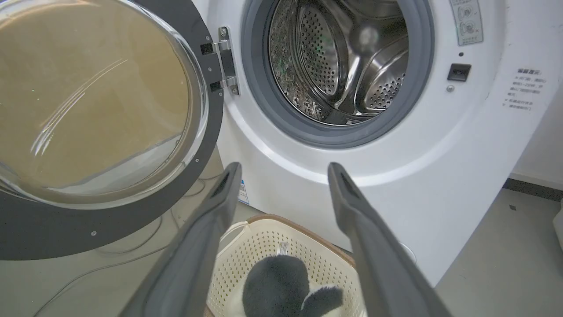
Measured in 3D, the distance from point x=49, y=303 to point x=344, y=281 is 29.9 in.
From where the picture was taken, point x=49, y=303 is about 20.6 in away.
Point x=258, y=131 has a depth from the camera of 21.3 in.
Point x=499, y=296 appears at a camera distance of 18.4 in.
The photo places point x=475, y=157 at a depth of 11.7 in.
